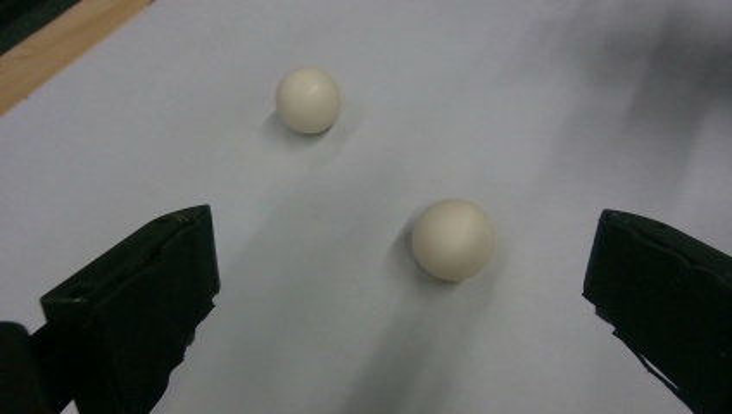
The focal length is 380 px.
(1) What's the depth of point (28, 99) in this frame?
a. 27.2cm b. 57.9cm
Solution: a. 27.2cm
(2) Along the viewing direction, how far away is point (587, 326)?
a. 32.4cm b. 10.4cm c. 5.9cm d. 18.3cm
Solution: d. 18.3cm
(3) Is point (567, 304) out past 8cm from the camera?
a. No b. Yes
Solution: b. Yes
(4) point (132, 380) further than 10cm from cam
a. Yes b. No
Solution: b. No
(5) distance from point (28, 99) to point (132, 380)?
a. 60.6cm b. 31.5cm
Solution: b. 31.5cm
